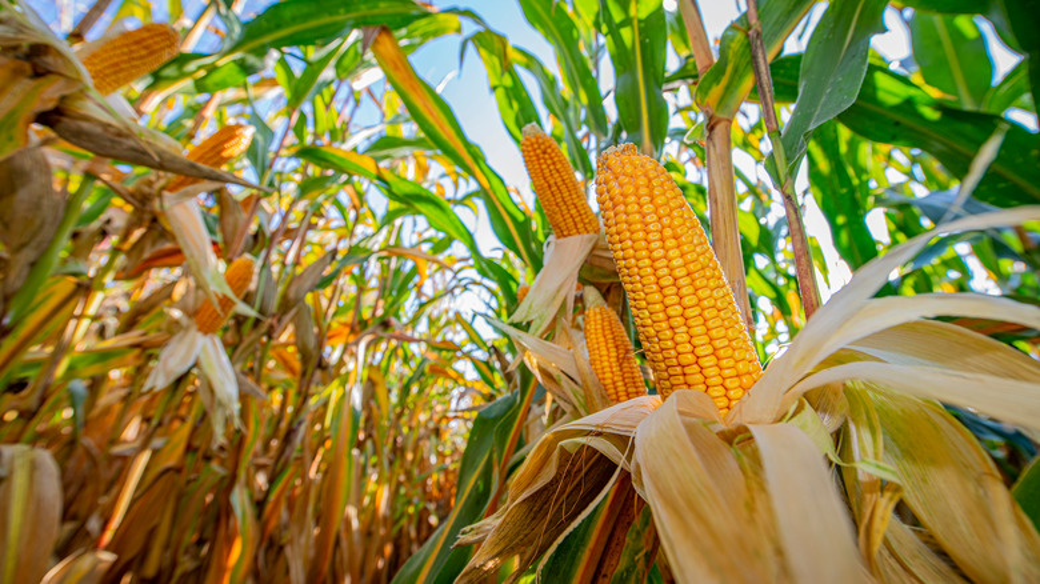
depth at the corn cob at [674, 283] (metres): 0.276
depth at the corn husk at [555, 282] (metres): 0.429
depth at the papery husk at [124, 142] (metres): 0.405
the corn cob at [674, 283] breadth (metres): 0.050
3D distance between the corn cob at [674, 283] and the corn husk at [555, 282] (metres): 0.162
